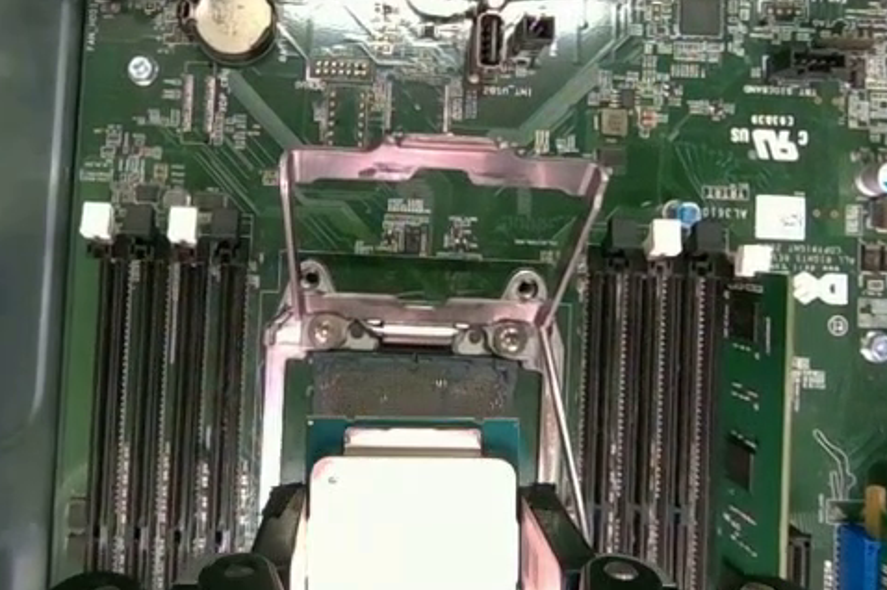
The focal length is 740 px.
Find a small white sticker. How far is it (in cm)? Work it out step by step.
Location: (778, 214)
Endpoints: (756, 218), (806, 218)
Size in the image = 806 − 756 = 50 px
Physical size ≈ 1.3 cm
Distance = focal length × physical size ÷ size in the image = 740 × 1.3 ÷ 50 = 19.2 cm
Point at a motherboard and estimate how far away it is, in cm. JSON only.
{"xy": [355, 112], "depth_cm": 19.3}
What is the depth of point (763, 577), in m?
0.11
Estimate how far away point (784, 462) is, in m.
0.16
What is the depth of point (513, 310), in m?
0.19
